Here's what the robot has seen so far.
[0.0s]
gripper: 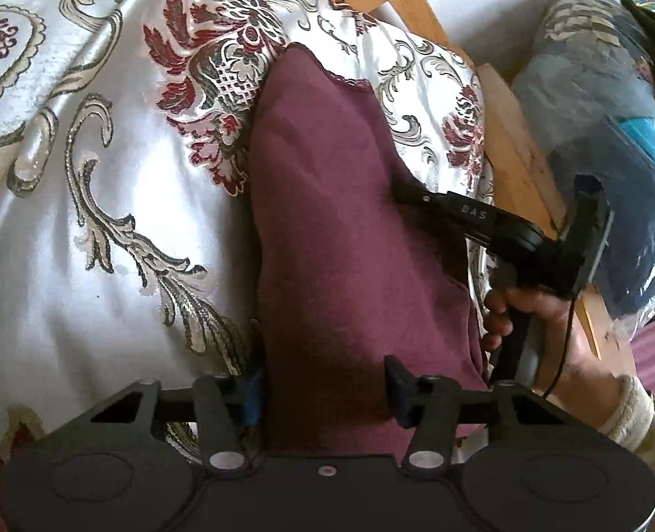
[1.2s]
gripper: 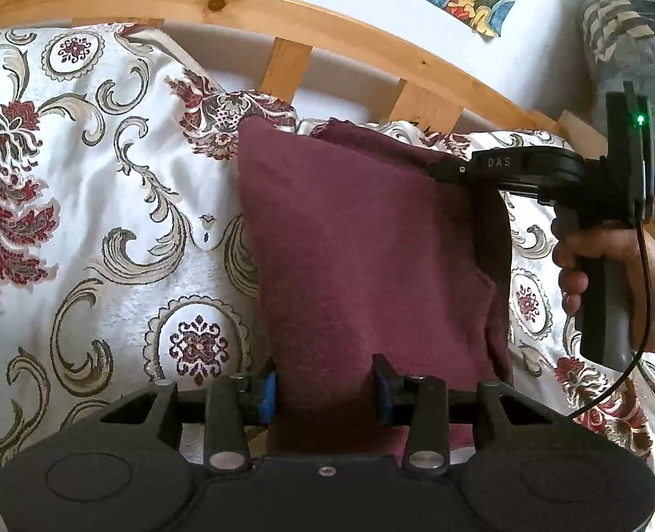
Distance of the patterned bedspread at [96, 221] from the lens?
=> It's 7.7 in away.
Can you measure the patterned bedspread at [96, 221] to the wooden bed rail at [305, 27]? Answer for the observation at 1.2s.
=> Straight line: 12.4 in.
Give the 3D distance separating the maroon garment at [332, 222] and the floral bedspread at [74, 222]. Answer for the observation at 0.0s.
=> About 4.6 in.
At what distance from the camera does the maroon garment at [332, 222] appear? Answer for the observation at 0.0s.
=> Somewhere near 6.4 in.
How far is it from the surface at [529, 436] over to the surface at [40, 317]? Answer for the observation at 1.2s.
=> It comes to 9.1 in.
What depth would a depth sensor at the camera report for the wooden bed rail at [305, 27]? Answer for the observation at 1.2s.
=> About 13.0 in.
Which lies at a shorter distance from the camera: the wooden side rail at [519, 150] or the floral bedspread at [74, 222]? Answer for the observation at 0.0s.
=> Pretty sure it's the floral bedspread.
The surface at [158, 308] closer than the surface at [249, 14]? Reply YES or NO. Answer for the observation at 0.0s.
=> YES
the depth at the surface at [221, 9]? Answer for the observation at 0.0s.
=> The camera is 7.0 in from the surface at [221, 9].
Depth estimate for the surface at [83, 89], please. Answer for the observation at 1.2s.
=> 8.4 in.
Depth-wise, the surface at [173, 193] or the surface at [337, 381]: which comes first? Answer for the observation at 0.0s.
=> It looks like the surface at [337, 381] is nearer.
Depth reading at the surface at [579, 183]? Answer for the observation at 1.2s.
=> 6.1 in from the camera.
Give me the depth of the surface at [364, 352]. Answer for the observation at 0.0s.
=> Looks like 5.3 in.
